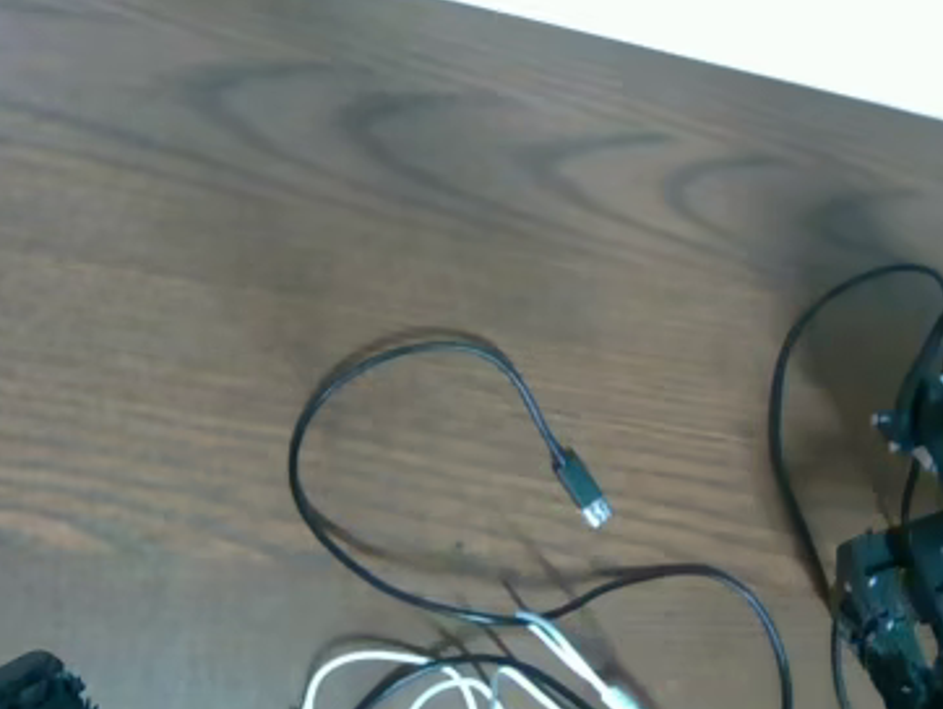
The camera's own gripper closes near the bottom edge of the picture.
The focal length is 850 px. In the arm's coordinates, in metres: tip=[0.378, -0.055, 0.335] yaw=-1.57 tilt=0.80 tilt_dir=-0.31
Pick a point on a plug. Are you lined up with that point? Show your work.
Plug: pixel (577, 478)
Where the gripper would land, going straight down: (286, 663)
Error right in the image ~ 0.149 m
Error up in the image ~ 0.100 m
Image right, in the arm's axes = (cos(yaw), sin(yaw)) = (cos(-1.57), sin(-1.57)) = (0.001, -1.000)
Image up, in the arm's axes = (-sin(yaw), cos(yaw)) = (1.000, 0.001)
Move = error right * image right + error up * image up = 0.149 * (0.001, -1.000) + 0.100 * (1.000, 0.001) = (0.100, -0.149) m
Target = tip + move = (0.378, -0.055) + (0.100, -0.149) = (0.478, -0.204) m
Distance to move = sqrt(0.100**2 + (-0.149)**2) = 0.179 m
Lined up (within 0.02 m)? 0.179 >= 0.02, so no
